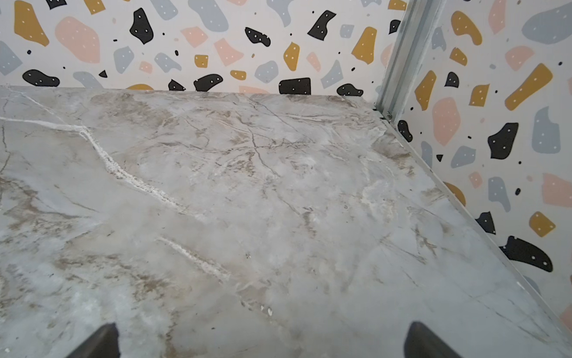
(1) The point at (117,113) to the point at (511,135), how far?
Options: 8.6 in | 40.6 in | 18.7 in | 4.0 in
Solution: 18.7 in
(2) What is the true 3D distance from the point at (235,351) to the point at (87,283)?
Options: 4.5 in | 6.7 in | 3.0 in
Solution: 4.5 in
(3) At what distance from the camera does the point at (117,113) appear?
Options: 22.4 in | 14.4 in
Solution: 14.4 in
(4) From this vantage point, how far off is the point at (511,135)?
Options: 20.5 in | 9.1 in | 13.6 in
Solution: 13.6 in
